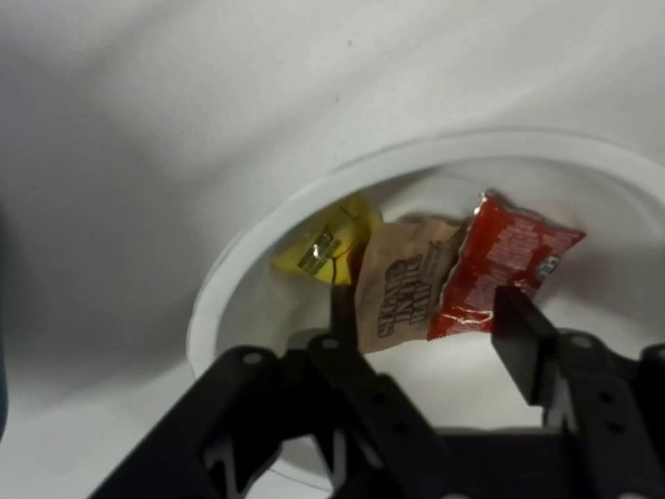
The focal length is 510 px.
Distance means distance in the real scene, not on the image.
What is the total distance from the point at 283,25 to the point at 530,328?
106 mm

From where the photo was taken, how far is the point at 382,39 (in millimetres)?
143

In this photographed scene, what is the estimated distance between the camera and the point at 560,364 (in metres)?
0.12

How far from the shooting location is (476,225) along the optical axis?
0.573 feet

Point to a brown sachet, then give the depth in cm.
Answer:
[403, 288], 18.3 cm

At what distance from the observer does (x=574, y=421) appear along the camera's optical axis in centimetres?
9.0

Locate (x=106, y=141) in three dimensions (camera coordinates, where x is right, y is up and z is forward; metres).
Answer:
(-0.070, 0.033, 0.158)

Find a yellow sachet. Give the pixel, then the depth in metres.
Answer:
[332, 239], 0.166 metres

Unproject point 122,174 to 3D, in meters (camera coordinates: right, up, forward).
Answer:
(-0.068, 0.024, 0.165)

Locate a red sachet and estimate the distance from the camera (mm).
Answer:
[501, 257], 177 mm

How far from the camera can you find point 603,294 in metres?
0.18

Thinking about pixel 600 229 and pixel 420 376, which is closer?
pixel 600 229

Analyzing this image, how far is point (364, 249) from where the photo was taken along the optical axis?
0.17 m

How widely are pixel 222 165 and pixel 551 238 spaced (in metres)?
0.11

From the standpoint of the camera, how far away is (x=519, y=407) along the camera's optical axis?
201mm

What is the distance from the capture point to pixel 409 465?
0.08 m

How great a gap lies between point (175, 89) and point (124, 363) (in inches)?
5.16

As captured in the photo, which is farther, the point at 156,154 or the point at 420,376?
the point at 420,376

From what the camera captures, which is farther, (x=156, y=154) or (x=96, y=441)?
(x=96, y=441)

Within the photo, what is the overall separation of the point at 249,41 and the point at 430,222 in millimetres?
81
